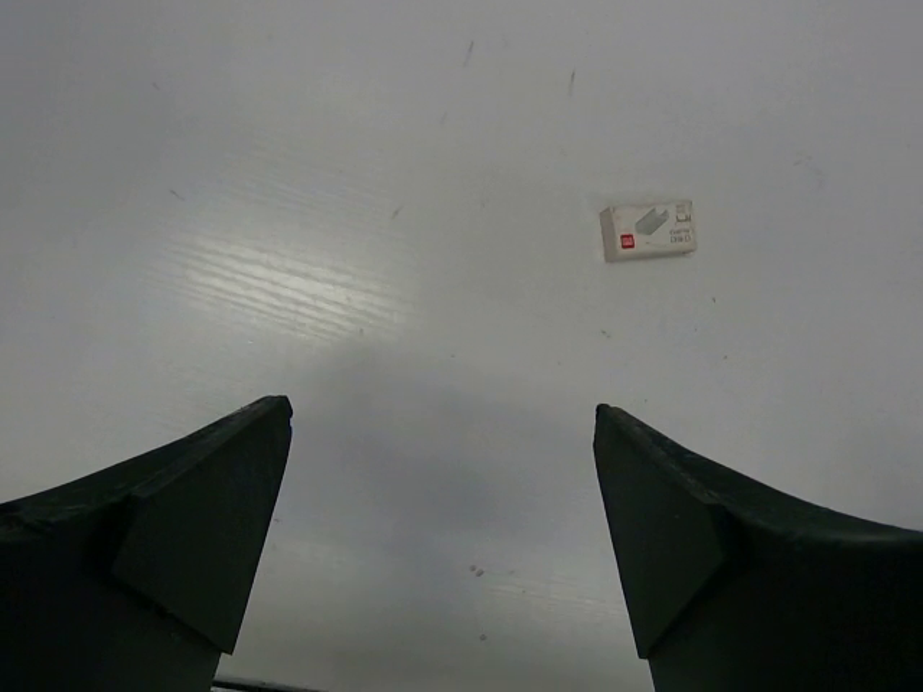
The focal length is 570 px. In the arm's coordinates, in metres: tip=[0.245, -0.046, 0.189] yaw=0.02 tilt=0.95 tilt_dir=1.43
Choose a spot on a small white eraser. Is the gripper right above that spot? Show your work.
Small white eraser: pixel (639, 231)
Where the gripper would land: (381, 395)
Gap right in the picture ≈ 0.146 m
Gap up in the picture ≈ 0.096 m
Picture right, in the arm's axes = (cos(yaw), sin(yaw)) = (cos(0.02), sin(0.02)) = (1.000, 0.020)
Picture up, in the arm's axes = (-sin(yaw), cos(yaw)) = (-0.020, 1.000)
Move = gap right × picture right + gap up × picture up = 0.146 × (1.000, 0.020) + 0.096 × (-0.020, 1.000) = (0.144, 0.099) m
Goal = tip + move = (0.245, -0.046) + (0.144, 0.099) = (0.389, 0.053) m
Length of the move = √(0.144² + 0.099²) = 0.175 m
Lined up (within 0.02 m)? 0.175 ≥ 0.02, so no
